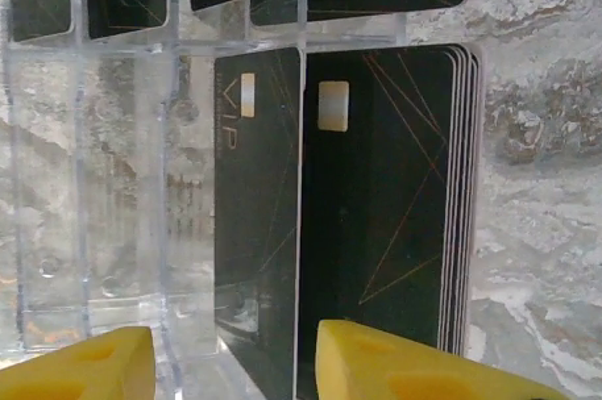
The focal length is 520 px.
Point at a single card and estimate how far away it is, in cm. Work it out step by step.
Location: (256, 271)
Endpoints: (252, 378), (258, 52)
Size in the image = √((258 − 252)² + (378 − 52)²) = 326 px
Physical size ≈ 8.4 cm
Depth = focal length × physical size ÷ size in the image = 520 × 8.4 ÷ 326 = 13.4 cm
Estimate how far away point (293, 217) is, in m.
0.111
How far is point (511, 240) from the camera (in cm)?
23.2
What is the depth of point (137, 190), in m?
0.200
